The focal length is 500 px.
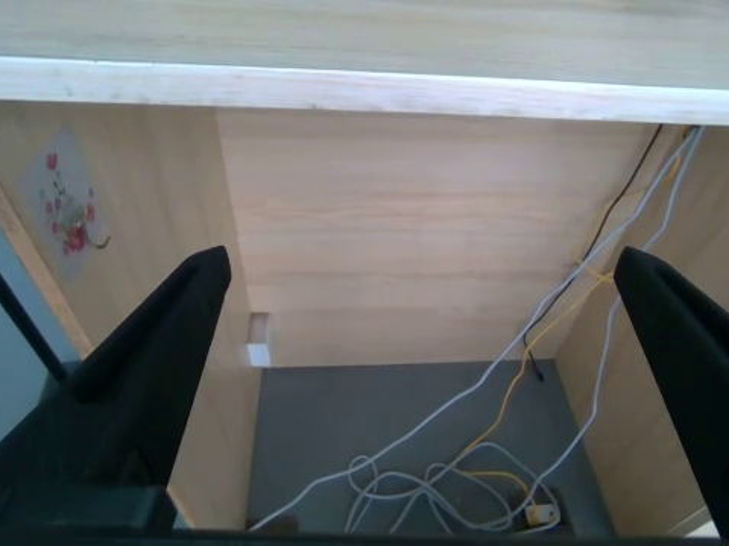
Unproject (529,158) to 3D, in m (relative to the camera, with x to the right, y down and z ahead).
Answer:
(0.259, -0.178, 0.777)

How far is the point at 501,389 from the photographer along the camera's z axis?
1.127 metres

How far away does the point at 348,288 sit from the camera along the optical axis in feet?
3.197

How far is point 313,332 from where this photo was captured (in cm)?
107.1

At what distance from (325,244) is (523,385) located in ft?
1.936

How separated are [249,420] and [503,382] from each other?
56.9 centimetres

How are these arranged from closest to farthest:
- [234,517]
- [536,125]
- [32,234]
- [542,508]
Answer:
[32,234]
[536,125]
[234,517]
[542,508]

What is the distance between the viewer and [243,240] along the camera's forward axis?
865 millimetres

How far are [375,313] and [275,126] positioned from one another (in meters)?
0.455

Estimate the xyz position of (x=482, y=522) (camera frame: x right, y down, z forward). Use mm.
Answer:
(235, 501, 969)

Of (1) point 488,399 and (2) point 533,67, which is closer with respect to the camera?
(2) point 533,67

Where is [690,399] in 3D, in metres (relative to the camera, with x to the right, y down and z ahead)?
(0.066, 0.026, 0.097)

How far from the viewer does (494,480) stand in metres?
1.002

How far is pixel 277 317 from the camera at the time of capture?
3.360 ft

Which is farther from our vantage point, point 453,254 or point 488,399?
point 488,399

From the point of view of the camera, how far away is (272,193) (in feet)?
2.613

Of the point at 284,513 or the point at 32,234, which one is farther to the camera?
the point at 284,513

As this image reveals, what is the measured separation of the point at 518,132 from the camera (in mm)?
744

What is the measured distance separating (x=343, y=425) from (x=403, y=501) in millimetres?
194

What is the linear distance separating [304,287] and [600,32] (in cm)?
75.9

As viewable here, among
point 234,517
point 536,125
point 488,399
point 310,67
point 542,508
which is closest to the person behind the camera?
point 310,67

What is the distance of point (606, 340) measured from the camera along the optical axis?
0.968 m

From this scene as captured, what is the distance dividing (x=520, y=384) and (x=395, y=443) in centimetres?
32.7
